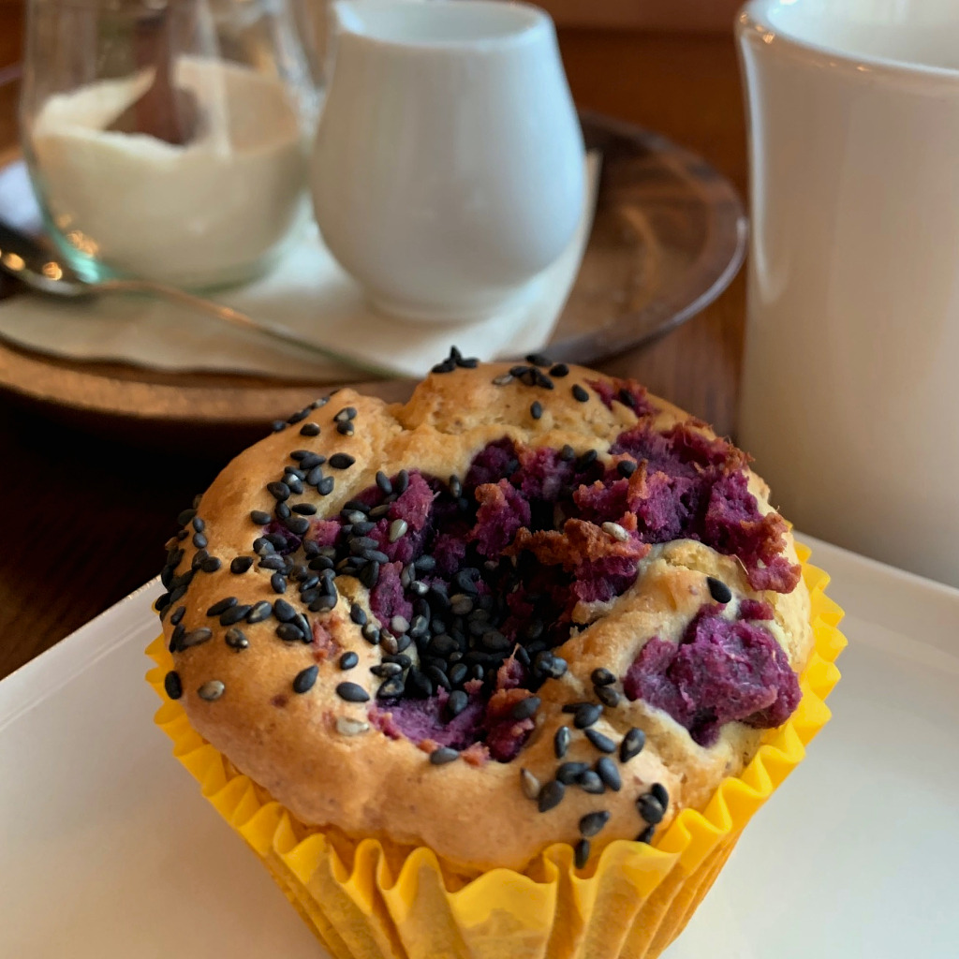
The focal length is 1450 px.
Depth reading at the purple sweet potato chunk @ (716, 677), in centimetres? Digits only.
14.8

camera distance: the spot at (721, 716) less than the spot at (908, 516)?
yes

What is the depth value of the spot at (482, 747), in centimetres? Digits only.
14.7

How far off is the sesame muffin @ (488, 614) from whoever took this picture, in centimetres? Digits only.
15.8

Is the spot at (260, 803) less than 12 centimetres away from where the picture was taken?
no

